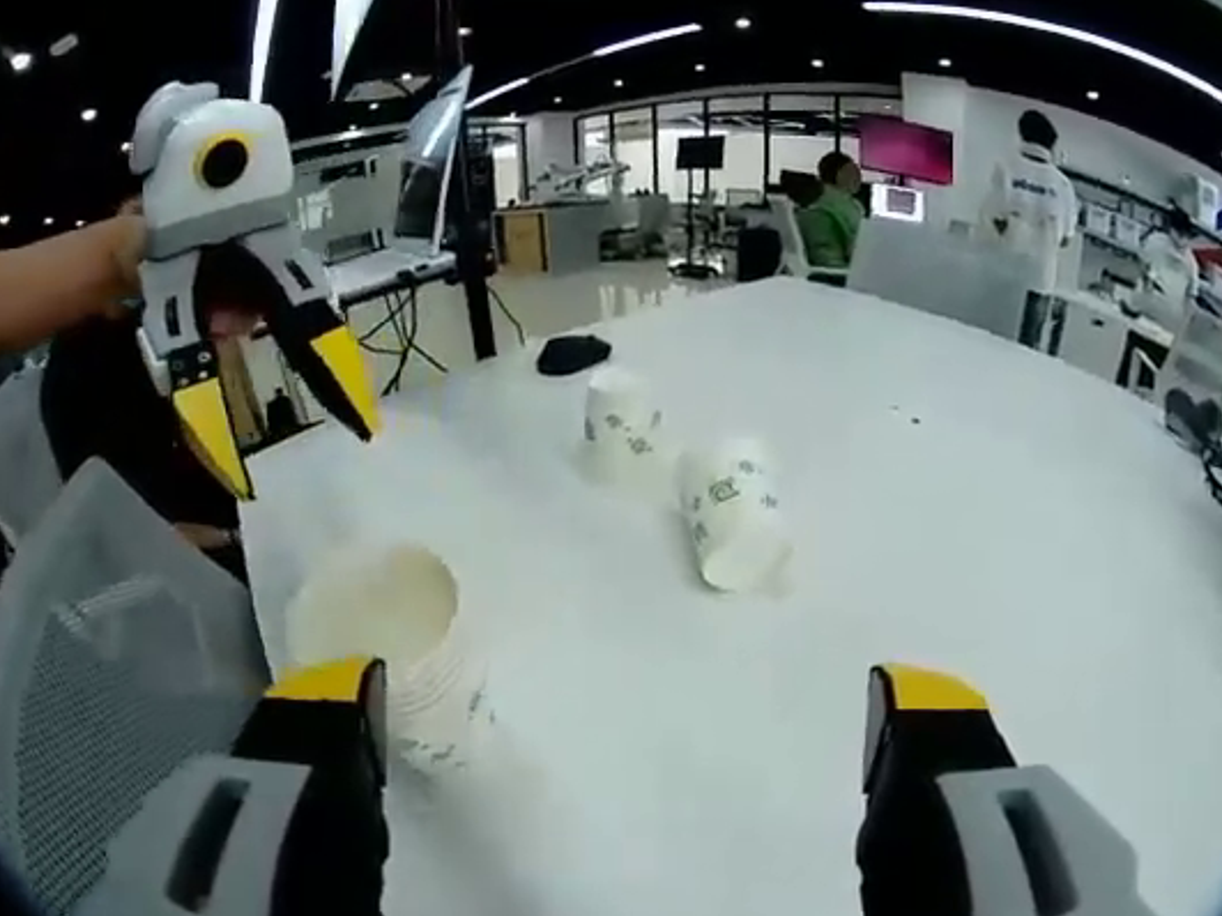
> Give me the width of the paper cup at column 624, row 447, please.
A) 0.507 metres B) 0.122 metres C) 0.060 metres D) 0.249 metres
C
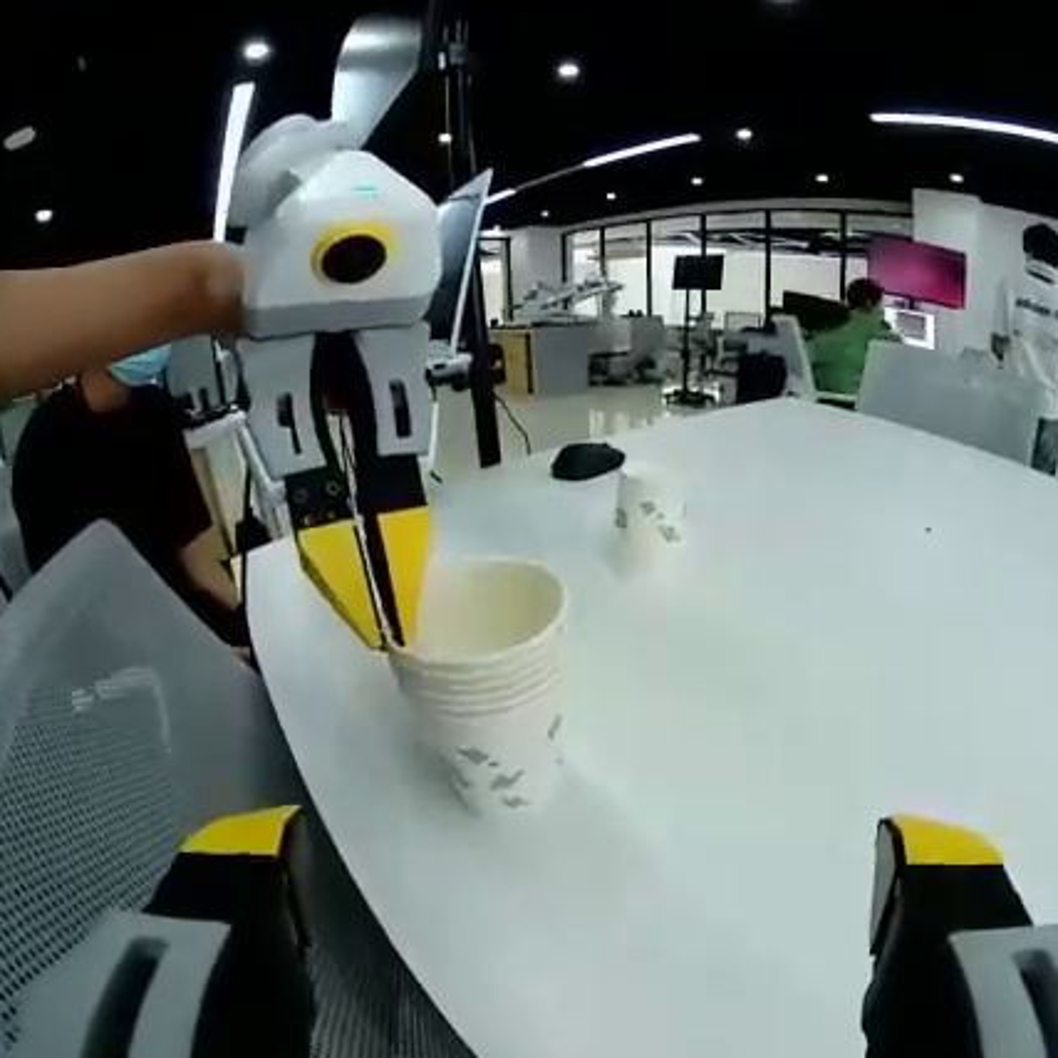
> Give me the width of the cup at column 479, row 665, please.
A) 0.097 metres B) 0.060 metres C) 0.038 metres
B
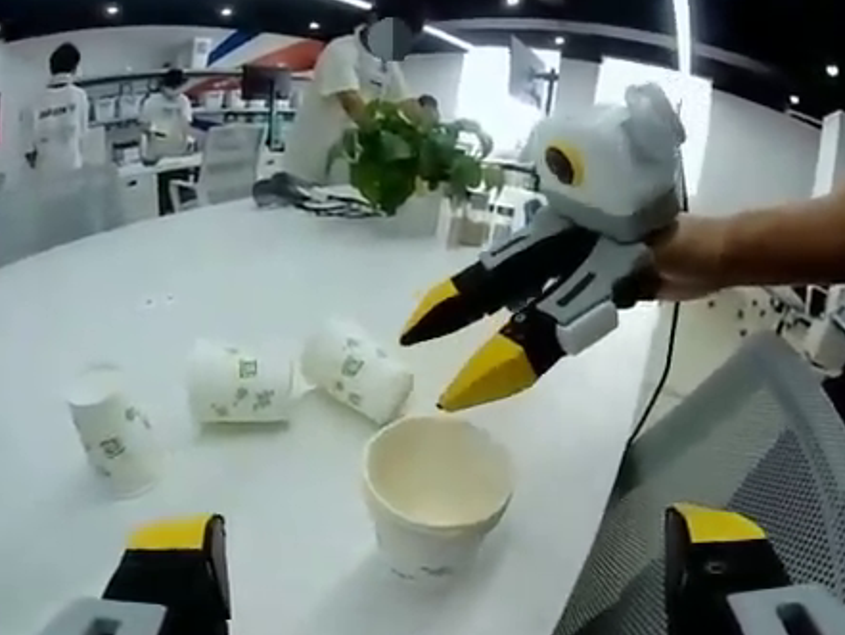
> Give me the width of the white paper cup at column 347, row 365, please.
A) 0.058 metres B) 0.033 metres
A
